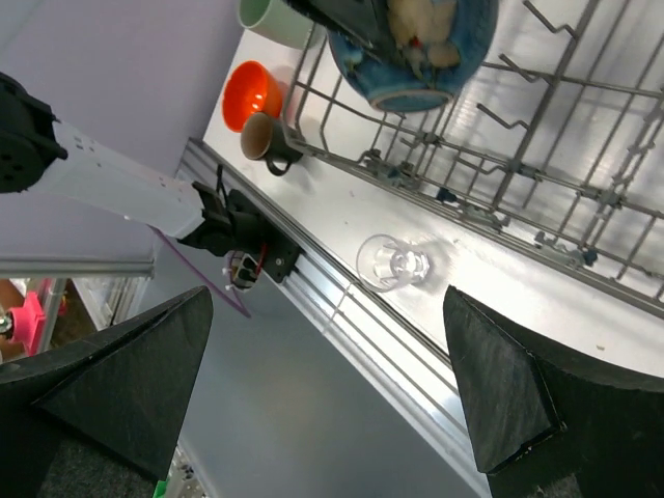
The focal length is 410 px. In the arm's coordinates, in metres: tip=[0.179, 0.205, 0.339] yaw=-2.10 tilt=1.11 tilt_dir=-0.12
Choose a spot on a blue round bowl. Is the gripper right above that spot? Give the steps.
Blue round bowl: pixel (390, 87)
Where the gripper would land: (548, 288)
Offset right in the picture ≈ -0.041 m
Offset up in the picture ≈ 0.135 m
Picture right, in the arm's axes = (cos(yaw), sin(yaw)) = (cos(-2.10), sin(-2.10)) = (-0.505, -0.863)
Picture up, in the arm's axes = (-sin(yaw), cos(yaw)) = (0.863, -0.505)
Move = offset right × picture right + offset up × picture up = -0.041 × (-0.505, -0.863) + 0.135 × (0.863, -0.505) = (0.137, -0.033) m
New position = tip + move = (0.179, 0.205) + (0.137, -0.033) = (0.316, 0.172) m
Distance to move = √(0.137² + (-0.033)²) = 0.141 m
Lined up (within 0.02 m)? 0.141 ≥ 0.02, so no
